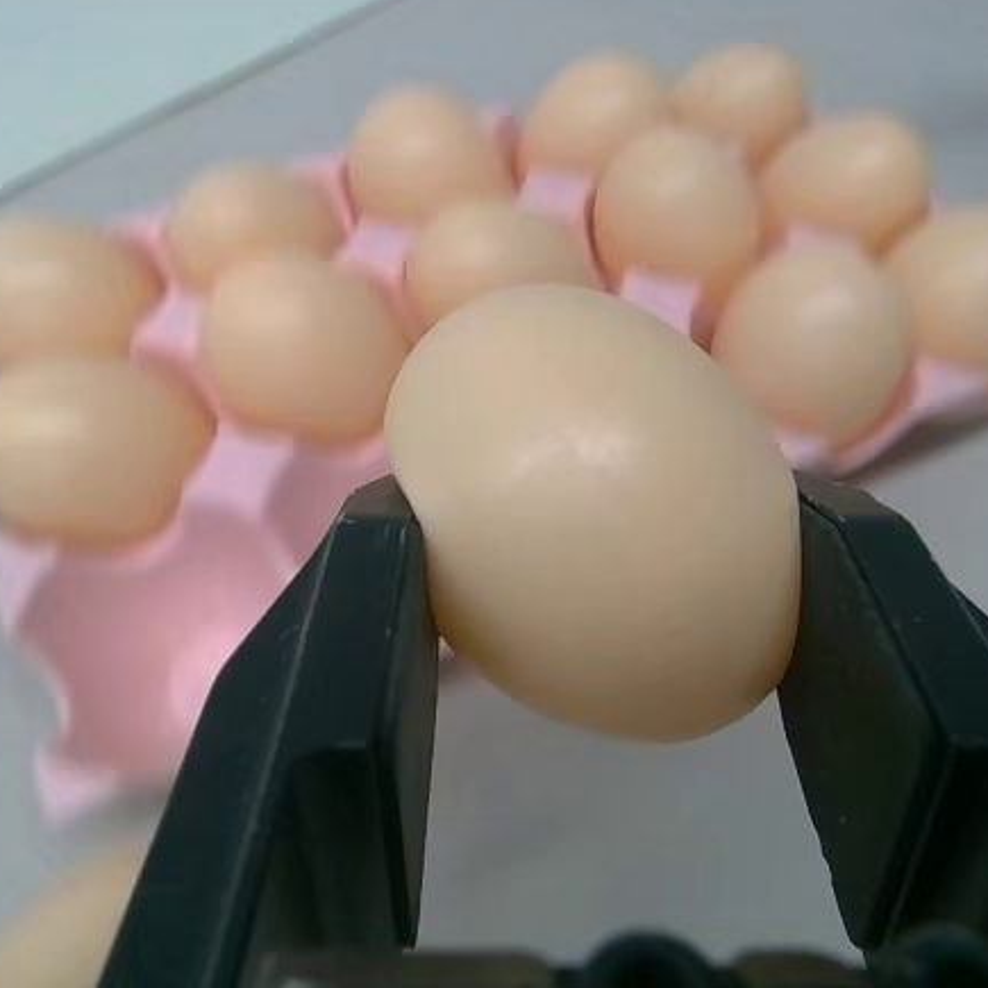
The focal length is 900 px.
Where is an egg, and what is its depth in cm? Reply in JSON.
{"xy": [598, 489], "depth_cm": 8.2}
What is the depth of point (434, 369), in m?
0.097
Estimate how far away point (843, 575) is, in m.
0.077
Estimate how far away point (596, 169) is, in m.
0.223
